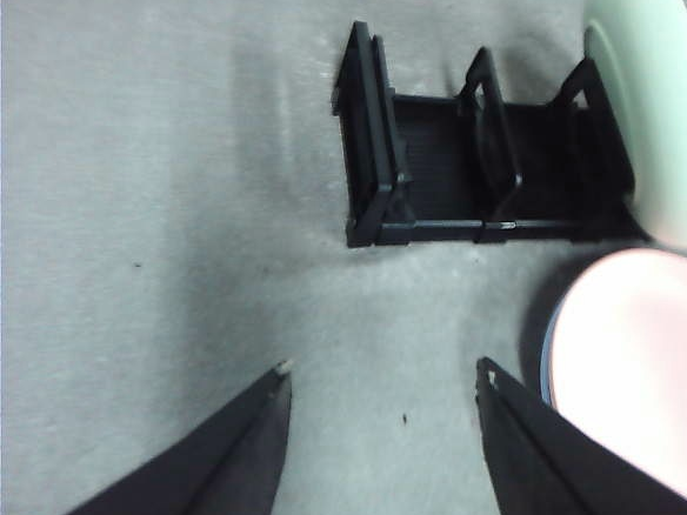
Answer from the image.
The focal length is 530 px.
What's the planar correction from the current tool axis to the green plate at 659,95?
13.7cm to the right, 4.9cm up
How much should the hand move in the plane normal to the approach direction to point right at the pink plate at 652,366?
18.5cm to the right, 13.7cm down
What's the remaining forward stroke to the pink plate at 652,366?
21.7cm
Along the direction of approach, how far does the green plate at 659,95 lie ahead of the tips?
17.5cm
